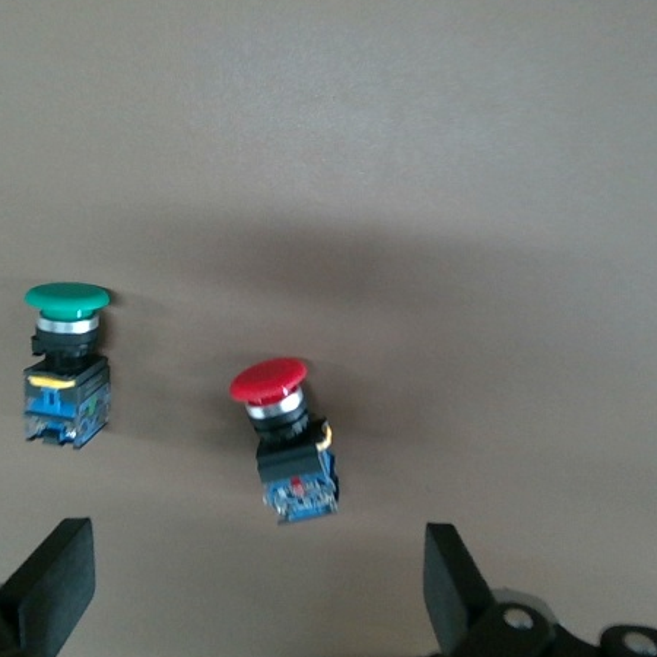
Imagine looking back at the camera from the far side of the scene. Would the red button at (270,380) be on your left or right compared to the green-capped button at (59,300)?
left
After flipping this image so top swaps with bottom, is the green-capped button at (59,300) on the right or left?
left
